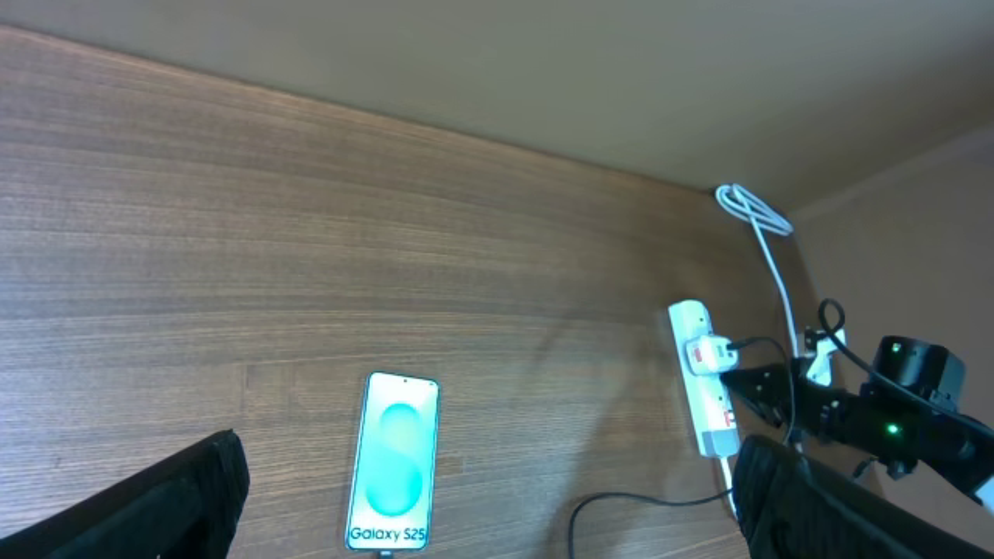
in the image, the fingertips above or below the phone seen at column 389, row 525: above
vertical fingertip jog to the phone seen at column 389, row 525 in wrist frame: 29.3 centimetres down
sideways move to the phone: 9.0 centimetres to the left
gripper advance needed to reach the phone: 21.3 centimetres
